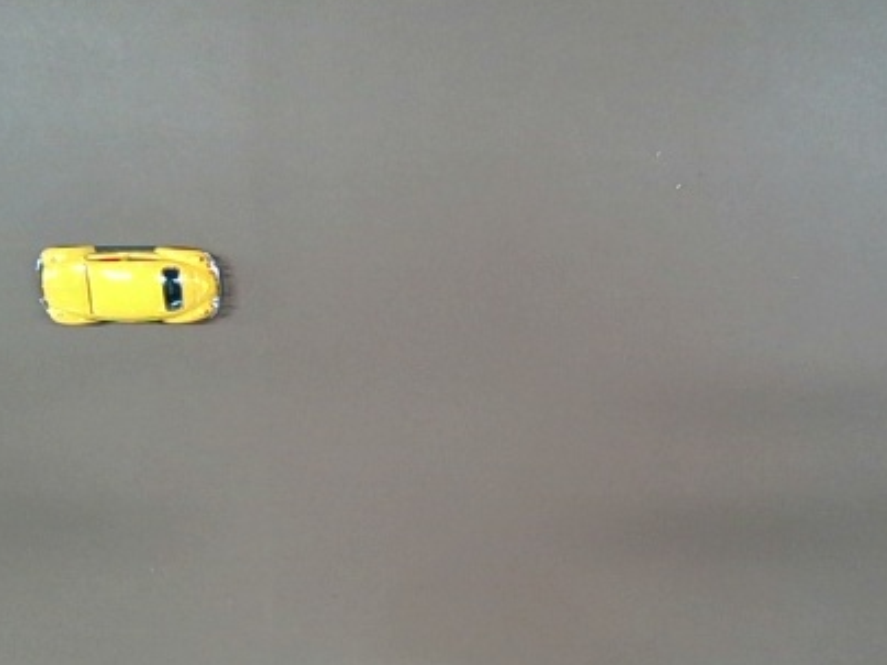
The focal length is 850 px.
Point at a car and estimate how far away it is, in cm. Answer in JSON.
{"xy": [128, 286], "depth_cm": 50.2}
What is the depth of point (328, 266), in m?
0.536
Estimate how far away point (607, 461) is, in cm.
57.6
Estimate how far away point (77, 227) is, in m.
0.525
